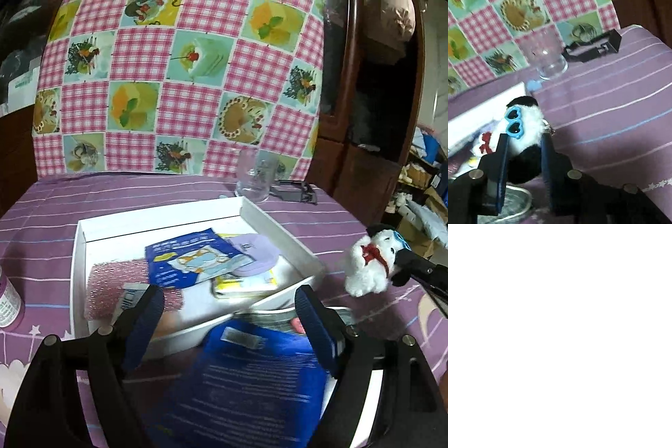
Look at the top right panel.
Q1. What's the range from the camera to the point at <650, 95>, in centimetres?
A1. Around 23.5 centimetres.

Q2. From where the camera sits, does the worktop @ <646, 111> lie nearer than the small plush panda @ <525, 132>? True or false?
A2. False.

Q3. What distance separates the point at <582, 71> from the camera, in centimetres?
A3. Around 37.0 centimetres.

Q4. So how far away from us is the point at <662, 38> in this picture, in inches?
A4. Around 18.2 inches.

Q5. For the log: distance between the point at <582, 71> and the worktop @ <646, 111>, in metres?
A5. Around 0.184 metres.

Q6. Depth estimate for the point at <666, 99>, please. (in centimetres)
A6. Around 21.6 centimetres.

